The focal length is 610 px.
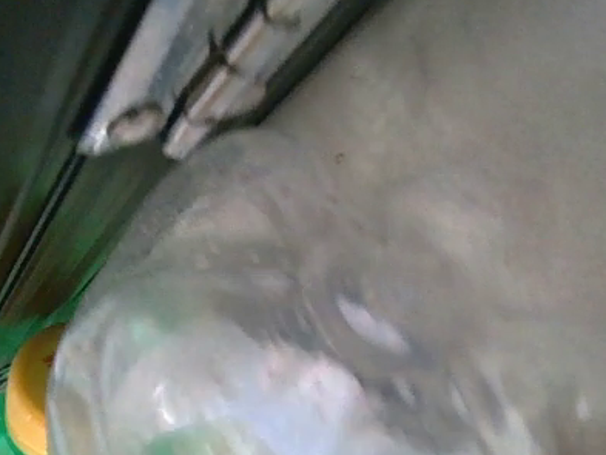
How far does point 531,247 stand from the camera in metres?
0.082

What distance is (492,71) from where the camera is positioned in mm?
78

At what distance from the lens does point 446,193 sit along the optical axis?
8.8 centimetres

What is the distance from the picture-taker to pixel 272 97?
0.097 metres

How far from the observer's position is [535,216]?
0.080 m

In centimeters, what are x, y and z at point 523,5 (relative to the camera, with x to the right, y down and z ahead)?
(2.6, -2.6, 7.3)

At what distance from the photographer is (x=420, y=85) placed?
8.6 cm

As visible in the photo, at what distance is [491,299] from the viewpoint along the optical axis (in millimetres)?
85

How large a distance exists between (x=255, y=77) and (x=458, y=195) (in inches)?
1.29

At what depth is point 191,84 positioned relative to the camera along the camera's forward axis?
70mm

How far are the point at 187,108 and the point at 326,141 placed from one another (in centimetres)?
3.1

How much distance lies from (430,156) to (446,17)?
19 mm

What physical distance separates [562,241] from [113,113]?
57mm

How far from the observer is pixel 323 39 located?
0.280ft

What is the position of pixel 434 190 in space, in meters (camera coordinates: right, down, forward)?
(0.019, -0.005, 0.089)

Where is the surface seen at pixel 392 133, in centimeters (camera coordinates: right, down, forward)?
(1.3, -1.4, 9.1)

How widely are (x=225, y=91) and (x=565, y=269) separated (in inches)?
1.94

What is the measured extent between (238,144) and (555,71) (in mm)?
48
